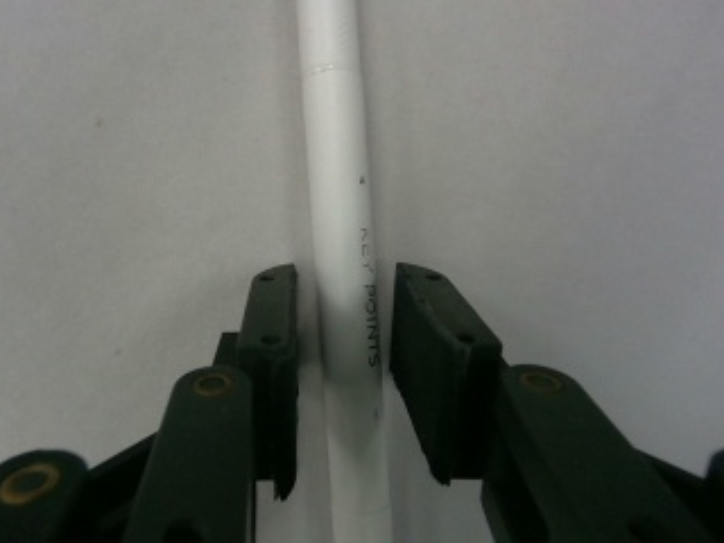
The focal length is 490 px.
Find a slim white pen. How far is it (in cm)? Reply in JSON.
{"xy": [333, 105], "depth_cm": 10.6}
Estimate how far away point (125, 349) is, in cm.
11.4
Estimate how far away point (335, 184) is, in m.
0.10
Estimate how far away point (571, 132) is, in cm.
11.3
